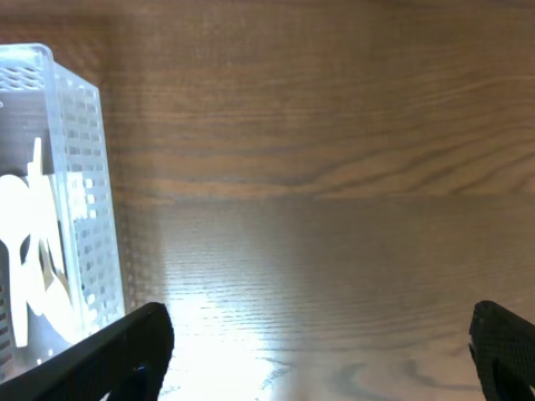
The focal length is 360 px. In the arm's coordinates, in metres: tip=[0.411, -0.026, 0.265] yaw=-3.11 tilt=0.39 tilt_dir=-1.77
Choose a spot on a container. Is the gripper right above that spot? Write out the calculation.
Container: at (29, 101)
Where the gripper would land: (289, 220)
Error right in the picture ≈ -0.246 m
Error up in the picture ≈ 0.113 m
Picture right, in the arm's axes = (cos(yaw), sin(yaw)) = (cos(-3.11), sin(-3.11)) = (-1.000, -0.032)
Picture up, in the arm's axes = (-sin(yaw), cos(yaw)) = (0.032, -1.000)
Move = error right · picture right + error up · picture up = -0.246 · (-1.000, -0.032) + 0.113 · (0.032, -1.000) = (0.250, -0.105) m
Goal = tip + move = (0.411, -0.026) + (0.250, -0.105) = (0.661, -0.131) m
Distance to move = √(0.250² + (-0.105)²) = 0.271 m
Lined up (within 0.02 m)? 0.271 ≥ 0.02, so no
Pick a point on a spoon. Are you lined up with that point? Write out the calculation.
Spoon: at (9, 201)
Where the gripper would land: (289, 220)
Error right in the picture ≈ -0.263 m
Error up in the picture ≈ 0.019 m
Picture right, in the arm's axes = (cos(yaw), sin(yaw)) = (cos(-3.11), sin(-3.11)) = (-1.000, -0.032)
Picture up, in the arm's axes = (-sin(yaw), cos(yaw)) = (0.032, -1.000)
Move = error right · picture right + error up · picture up = -0.263 · (-1.000, -0.032) + 0.019 · (0.032, -1.000) = (0.264, -0.011) m
Goal = tip + move = (0.411, -0.026) + (0.264, -0.011) = (0.675, -0.037) m
Distance to move = √(0.264² + (-0.011)²) = 0.264 m
Lined up (within 0.02 m)? 0.264 ≥ 0.02, so no
